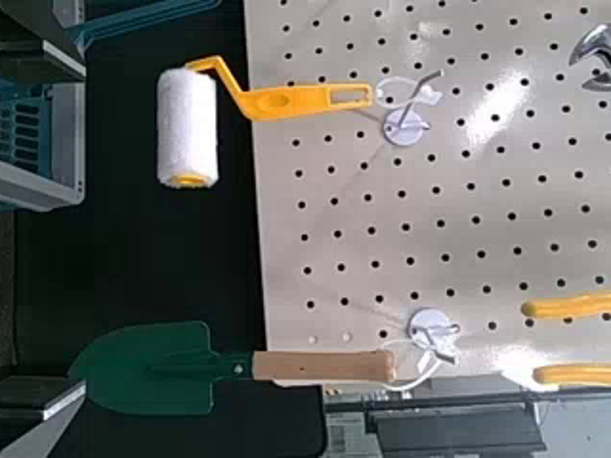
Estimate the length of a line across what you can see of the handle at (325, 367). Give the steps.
True size ≈ 8.7 cm
Edge pixels: (254, 367), (394, 367)
Apparent size = 394 - 254 = 140 px
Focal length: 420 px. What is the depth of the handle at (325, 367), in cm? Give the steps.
Depth = focal length × true size / apparent size = 420 × 8.7 / 140 = 26.1 cm
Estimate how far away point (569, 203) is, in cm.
33.6
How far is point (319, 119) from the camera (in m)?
0.376
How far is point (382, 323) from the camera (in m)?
0.342
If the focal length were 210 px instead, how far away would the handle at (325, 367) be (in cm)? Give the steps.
Depth = focal length × true size / apparent size = 210 × 8.7 / 140 = 13.0 cm
